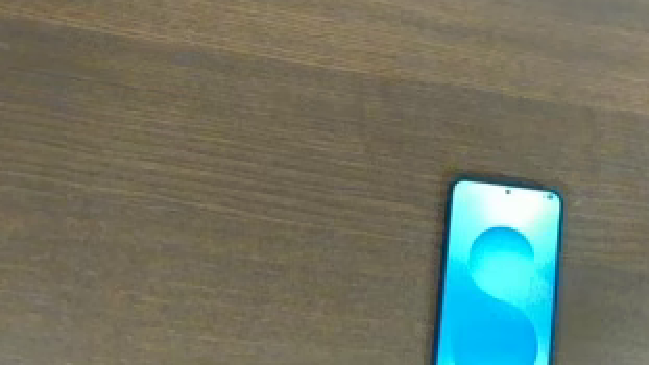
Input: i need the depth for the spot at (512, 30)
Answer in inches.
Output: Depth: 18.2 in.
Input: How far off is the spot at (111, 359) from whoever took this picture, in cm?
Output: Looks like 40.2 cm.
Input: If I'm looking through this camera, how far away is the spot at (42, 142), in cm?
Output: Estimated at 41.5 cm.
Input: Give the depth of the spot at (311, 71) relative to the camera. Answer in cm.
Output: I'd say 44.2 cm.
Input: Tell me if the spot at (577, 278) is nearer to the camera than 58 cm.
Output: Yes.
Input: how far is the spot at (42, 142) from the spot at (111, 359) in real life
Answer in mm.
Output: About 138 mm apart.
